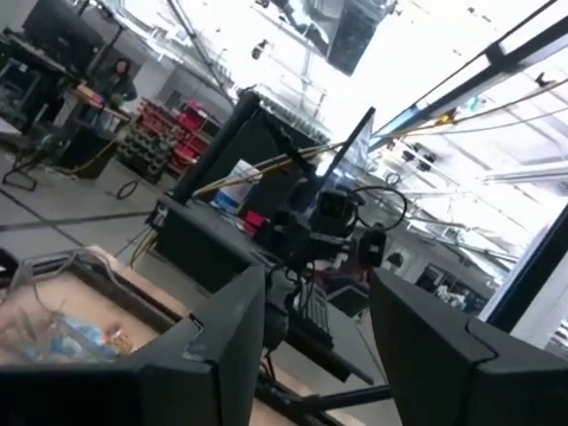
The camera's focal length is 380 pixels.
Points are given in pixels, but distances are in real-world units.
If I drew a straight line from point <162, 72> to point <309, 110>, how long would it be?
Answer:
Approx. 1.90 m.
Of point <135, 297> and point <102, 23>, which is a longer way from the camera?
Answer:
Point <102, 23>.
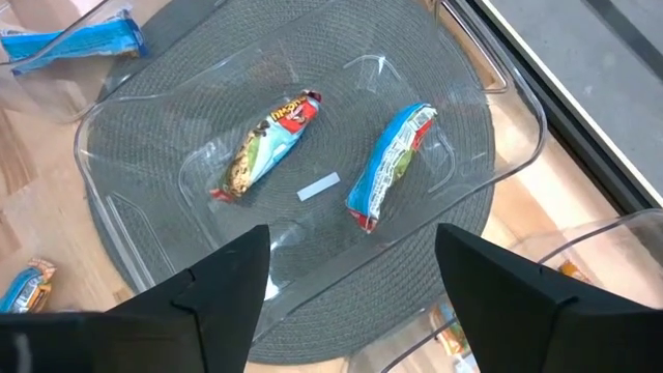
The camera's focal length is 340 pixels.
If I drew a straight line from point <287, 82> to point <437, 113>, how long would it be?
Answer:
Approx. 0.14 m.
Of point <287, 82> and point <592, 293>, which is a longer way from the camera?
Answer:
Point <287, 82>.
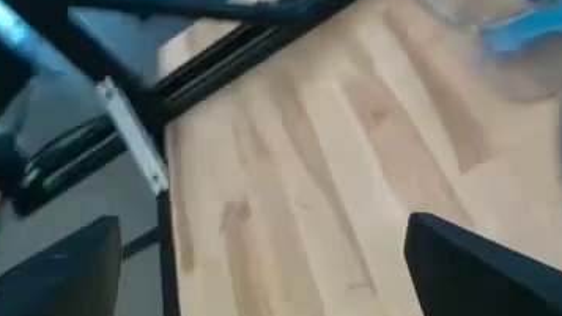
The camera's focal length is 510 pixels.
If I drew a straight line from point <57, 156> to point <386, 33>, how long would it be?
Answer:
Approx. 0.50 m.
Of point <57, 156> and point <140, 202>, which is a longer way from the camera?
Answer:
Point <57, 156>.
